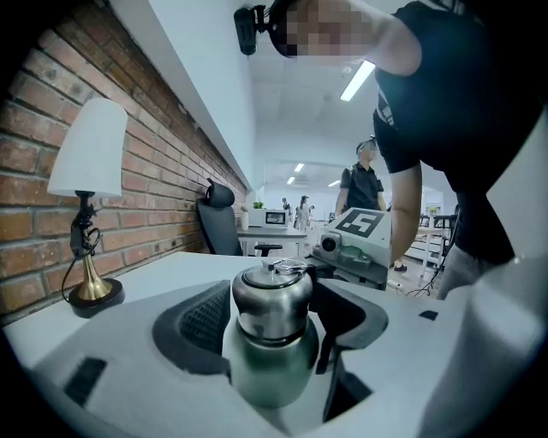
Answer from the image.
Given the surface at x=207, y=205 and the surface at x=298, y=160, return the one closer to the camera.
the surface at x=207, y=205
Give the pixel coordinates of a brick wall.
x=163, y=180
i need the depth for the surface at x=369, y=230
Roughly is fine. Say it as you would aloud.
one hundred thirty-nine millimetres
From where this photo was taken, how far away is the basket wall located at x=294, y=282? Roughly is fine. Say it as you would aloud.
not visible
